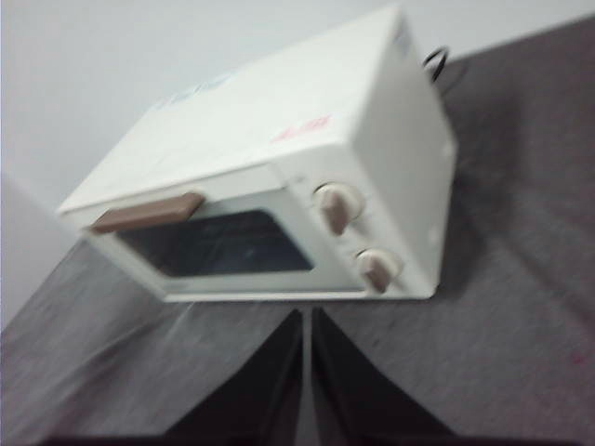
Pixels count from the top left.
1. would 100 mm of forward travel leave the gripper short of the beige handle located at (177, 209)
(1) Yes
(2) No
(1) Yes
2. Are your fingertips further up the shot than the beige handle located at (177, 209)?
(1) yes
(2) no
(2) no
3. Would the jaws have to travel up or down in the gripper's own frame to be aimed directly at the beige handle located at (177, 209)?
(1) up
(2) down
(2) down
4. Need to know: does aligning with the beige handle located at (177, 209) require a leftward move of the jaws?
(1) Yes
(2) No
(1) Yes
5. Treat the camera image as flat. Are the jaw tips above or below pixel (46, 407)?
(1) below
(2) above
(2) above
